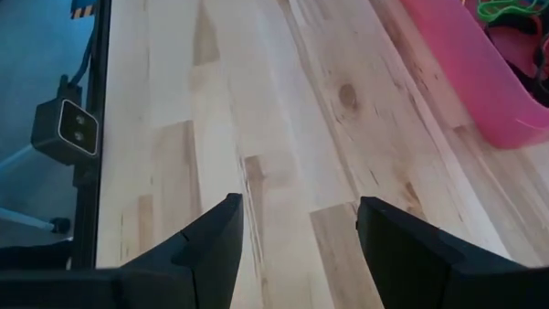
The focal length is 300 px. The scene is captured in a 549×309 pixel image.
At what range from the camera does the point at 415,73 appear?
285mm

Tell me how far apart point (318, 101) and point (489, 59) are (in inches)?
5.37

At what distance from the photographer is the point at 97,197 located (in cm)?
27.0

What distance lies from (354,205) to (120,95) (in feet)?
0.88

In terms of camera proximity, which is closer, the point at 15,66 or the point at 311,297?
the point at 311,297

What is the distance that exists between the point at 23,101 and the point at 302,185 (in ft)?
6.16

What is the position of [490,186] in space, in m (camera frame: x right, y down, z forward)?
(0.170, 0.025, 0.230)

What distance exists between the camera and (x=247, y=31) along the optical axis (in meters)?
0.34

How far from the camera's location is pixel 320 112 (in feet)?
0.92

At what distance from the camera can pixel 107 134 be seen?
0.30 m

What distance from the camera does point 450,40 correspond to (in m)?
0.26

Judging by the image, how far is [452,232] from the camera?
0.722 feet

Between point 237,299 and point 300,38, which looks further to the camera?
point 300,38

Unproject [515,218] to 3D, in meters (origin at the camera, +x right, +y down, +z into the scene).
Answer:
(0.181, 0.048, 0.219)

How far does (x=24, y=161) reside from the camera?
1356mm

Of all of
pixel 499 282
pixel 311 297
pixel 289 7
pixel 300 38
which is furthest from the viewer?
pixel 289 7

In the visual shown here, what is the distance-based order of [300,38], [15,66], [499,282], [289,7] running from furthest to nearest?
[15,66]
[289,7]
[300,38]
[499,282]

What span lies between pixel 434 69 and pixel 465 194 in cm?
12.5

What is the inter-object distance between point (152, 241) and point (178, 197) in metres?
0.04

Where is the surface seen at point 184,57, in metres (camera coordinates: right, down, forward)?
(-0.102, -0.109, 0.333)

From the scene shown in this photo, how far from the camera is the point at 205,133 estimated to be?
285 millimetres

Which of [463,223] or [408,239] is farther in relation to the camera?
[463,223]

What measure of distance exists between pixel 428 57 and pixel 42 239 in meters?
1.48
